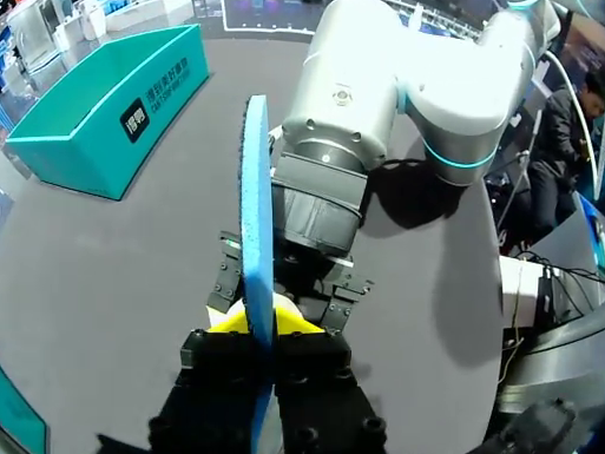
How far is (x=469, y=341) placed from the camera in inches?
10.03

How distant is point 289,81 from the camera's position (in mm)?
472

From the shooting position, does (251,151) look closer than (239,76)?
Yes

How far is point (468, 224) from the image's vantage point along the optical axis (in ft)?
1.109

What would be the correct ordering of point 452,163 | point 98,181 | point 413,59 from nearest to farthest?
point 413,59 → point 452,163 → point 98,181

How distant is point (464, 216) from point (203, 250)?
39.1 centimetres

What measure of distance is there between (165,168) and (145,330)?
0.805ft

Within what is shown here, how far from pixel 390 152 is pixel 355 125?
0.829ft

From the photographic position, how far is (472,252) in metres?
0.316

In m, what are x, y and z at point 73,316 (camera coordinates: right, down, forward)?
(-0.308, 0.130, 0.216)

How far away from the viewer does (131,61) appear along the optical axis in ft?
1.374

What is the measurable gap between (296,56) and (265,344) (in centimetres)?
67.0

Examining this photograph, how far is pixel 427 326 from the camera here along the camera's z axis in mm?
265

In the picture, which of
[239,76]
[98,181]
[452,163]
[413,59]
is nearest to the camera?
[413,59]

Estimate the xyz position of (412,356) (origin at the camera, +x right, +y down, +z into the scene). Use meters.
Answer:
(0.133, 0.153, 0.247)

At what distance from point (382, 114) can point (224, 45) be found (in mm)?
664

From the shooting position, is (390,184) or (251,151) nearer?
(251,151)

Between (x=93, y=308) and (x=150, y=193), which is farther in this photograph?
(x=150, y=193)

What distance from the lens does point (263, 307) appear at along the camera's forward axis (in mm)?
85

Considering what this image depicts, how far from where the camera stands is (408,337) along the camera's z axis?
25.8 cm

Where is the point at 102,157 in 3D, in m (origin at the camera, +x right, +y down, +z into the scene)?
(-0.267, -0.093, 0.246)

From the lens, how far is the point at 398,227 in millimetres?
326

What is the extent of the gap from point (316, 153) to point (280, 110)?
11.40 inches
